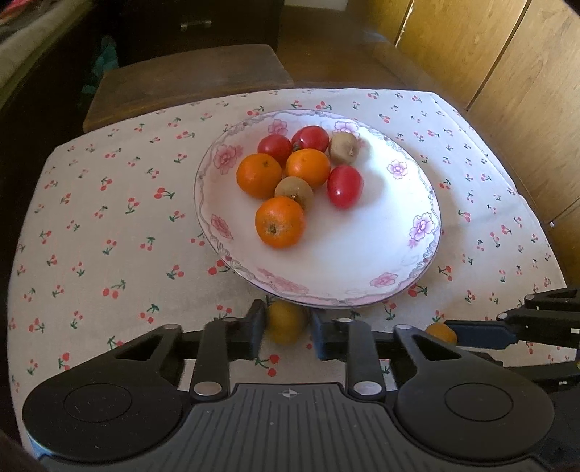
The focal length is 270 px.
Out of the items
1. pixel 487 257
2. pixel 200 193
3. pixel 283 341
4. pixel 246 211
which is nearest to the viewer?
pixel 283 341

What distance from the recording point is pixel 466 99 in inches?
24.23

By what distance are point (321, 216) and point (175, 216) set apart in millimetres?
114

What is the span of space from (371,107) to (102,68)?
0.722m

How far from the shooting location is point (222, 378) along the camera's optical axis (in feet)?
0.217

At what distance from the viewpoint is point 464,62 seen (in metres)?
0.551

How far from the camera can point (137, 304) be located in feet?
0.525

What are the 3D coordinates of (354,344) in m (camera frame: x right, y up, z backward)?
(0.022, -0.033, -0.085)

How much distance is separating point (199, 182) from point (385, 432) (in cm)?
17.5

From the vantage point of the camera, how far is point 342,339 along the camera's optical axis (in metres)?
0.102

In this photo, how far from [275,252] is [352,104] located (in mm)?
230

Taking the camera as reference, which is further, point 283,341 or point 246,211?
point 246,211

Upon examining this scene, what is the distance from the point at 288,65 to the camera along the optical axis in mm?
782

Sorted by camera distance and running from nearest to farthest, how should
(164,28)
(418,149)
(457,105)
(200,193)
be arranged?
1. (200,193)
2. (418,149)
3. (164,28)
4. (457,105)

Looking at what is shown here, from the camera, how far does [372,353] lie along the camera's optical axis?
0.255ft

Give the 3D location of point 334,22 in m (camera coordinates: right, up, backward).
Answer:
(0.218, 1.092, -0.977)

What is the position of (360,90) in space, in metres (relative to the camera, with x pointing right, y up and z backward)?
(0.096, 0.209, -0.313)

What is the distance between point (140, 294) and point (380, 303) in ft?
0.555

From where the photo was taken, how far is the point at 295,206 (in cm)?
17.3

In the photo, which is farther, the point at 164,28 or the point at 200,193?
the point at 164,28

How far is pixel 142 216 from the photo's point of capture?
195 mm

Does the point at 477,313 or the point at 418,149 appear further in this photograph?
the point at 418,149

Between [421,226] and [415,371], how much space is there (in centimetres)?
15.2
